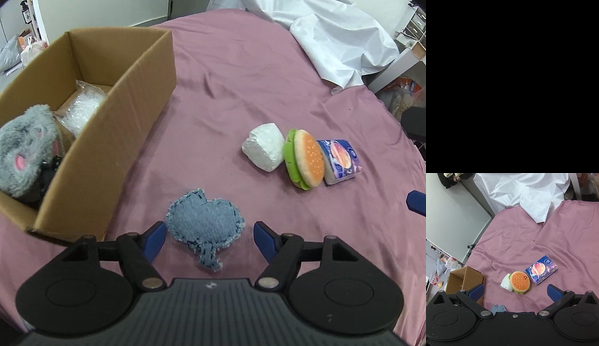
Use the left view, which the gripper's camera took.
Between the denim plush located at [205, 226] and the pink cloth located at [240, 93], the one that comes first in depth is the denim plush.
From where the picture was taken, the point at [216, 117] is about 22.3 cm away.
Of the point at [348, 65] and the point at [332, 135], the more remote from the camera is the point at [348, 65].
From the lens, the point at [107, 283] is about 5.4 cm away.
